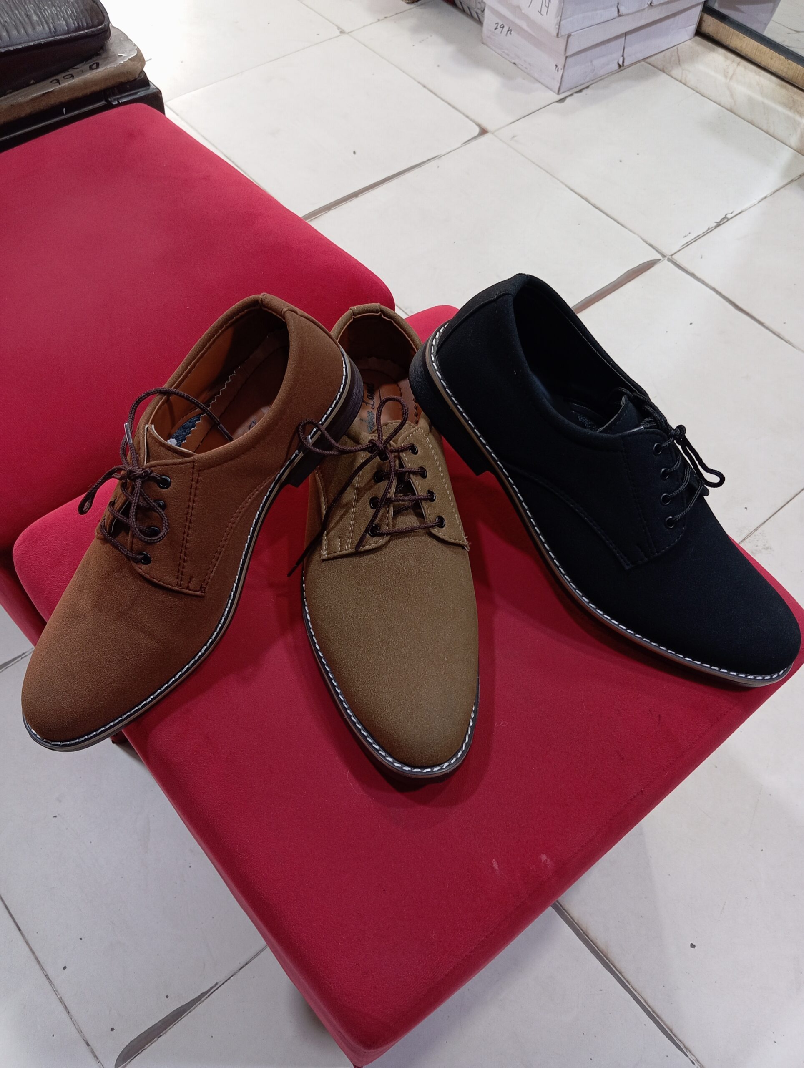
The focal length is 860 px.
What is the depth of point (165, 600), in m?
0.45
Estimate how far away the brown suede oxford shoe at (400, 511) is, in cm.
53.3
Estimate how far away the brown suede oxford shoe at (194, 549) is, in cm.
50.6
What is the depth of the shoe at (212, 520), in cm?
50.6
